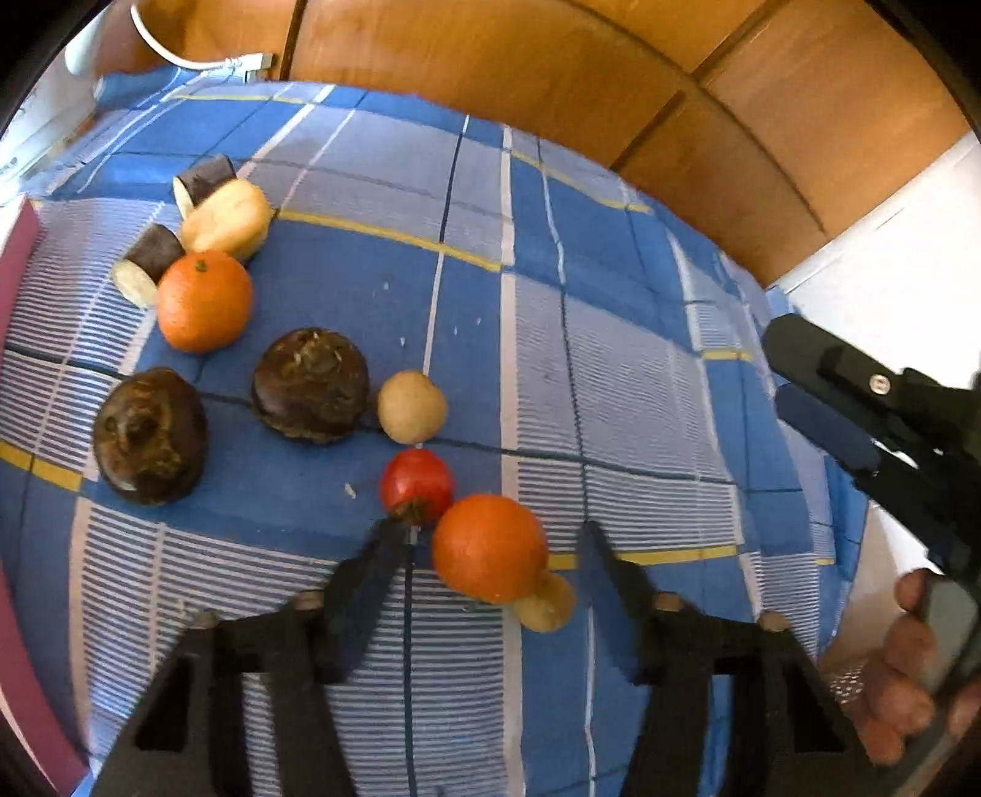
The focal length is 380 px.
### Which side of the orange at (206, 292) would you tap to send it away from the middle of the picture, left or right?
right

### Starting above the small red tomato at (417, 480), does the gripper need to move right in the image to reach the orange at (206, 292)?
no

